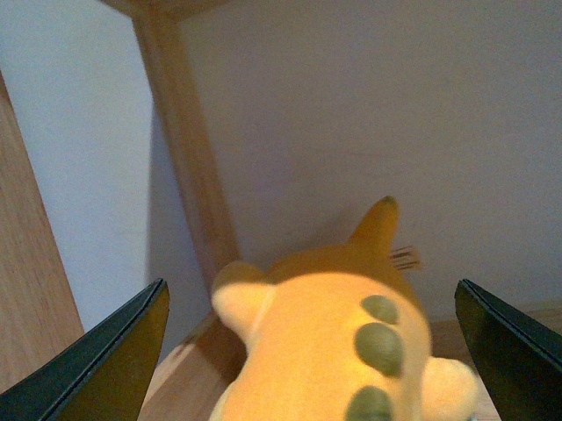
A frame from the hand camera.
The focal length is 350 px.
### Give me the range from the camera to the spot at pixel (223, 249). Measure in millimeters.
376

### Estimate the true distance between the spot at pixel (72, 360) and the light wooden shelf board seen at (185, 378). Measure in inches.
8.3

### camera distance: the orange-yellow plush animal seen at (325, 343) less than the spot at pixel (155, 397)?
yes

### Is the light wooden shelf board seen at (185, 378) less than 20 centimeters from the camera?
no

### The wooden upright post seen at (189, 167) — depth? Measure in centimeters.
34.7

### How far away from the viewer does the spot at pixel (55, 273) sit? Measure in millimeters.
173

